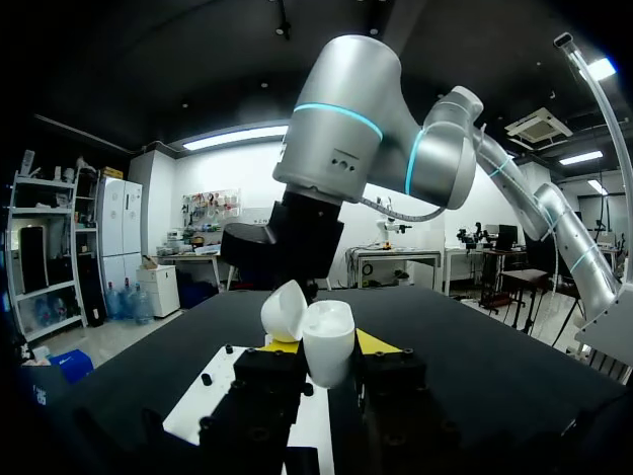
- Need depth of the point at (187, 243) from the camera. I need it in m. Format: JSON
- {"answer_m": 2.97}
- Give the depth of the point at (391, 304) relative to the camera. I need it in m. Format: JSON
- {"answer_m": 0.49}
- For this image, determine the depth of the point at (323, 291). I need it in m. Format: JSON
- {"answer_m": 0.65}
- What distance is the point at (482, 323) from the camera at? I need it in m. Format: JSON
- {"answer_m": 0.30}
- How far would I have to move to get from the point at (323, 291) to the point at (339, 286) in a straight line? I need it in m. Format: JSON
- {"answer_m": 2.41}
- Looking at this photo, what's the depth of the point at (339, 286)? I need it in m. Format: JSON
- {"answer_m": 2.99}
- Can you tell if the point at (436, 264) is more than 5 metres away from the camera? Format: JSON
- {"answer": false}
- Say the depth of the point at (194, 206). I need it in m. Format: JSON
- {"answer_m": 3.19}
